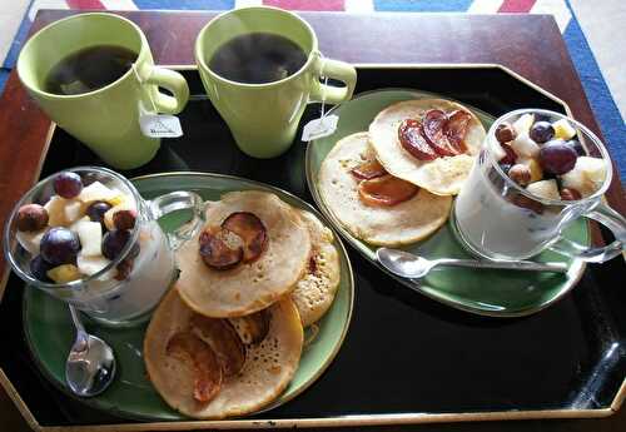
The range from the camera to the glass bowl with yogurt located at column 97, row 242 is 44.6 cm.
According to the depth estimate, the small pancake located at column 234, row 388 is 46.8 cm from the camera.
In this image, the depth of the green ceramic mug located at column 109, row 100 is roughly 49.4 cm.
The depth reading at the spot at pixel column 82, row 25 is 53.1 cm.
